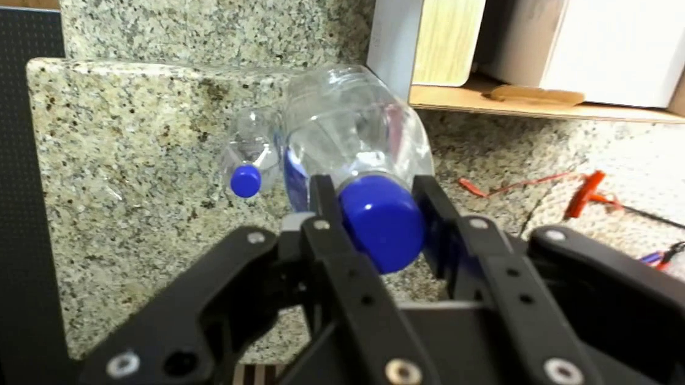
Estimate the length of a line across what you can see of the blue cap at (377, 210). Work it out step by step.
Real size ≈ 3.3 cm
Edge pixels: (358, 178), (408, 264)
Size in the image = √((408 - 358)² + (264 - 178)²) = 99 px
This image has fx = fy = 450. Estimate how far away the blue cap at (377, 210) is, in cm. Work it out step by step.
Depth = focal length · real size / size in the image = 450 · 3.3 / 99 = 15.0 cm
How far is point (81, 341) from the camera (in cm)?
73.4
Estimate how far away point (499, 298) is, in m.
0.091
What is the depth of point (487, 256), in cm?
10.7
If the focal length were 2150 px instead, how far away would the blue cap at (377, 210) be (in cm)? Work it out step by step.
Depth = focal length · real size / size in the image = 2150 · 3.3 / 99 = 71.7 cm
